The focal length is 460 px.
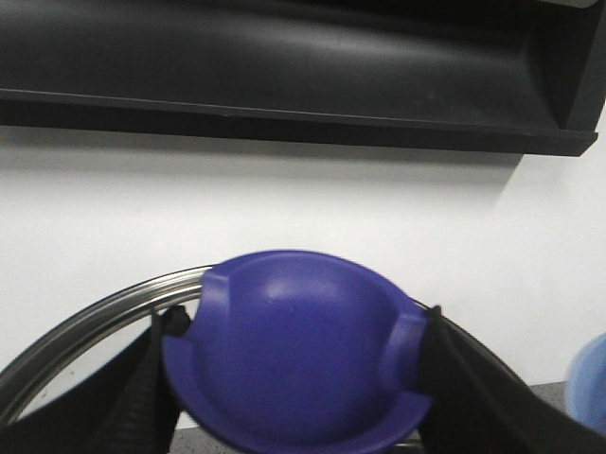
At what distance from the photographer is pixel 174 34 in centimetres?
32.1

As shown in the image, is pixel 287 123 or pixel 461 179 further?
pixel 461 179

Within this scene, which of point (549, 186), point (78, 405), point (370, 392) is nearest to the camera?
point (78, 405)

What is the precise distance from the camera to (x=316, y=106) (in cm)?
34.0

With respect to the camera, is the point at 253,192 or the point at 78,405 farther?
the point at 253,192

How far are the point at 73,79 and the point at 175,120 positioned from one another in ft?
0.221

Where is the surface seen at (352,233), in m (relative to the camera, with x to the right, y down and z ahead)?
(0.048, 0.026, 0.451)

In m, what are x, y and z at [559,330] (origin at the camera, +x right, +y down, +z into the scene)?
(0.313, 0.153, 0.574)

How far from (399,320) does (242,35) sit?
277 millimetres

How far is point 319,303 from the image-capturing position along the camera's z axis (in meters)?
0.123

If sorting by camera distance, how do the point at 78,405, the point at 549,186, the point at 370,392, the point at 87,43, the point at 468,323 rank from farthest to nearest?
the point at 468,323, the point at 549,186, the point at 87,43, the point at 370,392, the point at 78,405

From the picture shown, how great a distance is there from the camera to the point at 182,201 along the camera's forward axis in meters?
0.394

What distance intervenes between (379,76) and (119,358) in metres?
0.319

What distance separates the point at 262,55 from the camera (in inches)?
13.25

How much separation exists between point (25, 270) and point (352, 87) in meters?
0.298

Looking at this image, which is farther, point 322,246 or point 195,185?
point 322,246

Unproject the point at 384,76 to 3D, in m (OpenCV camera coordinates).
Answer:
(0.063, -0.101, 0.362)

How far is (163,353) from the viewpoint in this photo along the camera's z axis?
0.291ft

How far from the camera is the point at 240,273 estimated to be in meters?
0.120

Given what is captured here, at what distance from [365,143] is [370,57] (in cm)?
6.7

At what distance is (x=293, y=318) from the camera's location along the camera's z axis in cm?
11.9

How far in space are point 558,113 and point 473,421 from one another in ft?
1.268

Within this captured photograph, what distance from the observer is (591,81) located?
14.87 inches
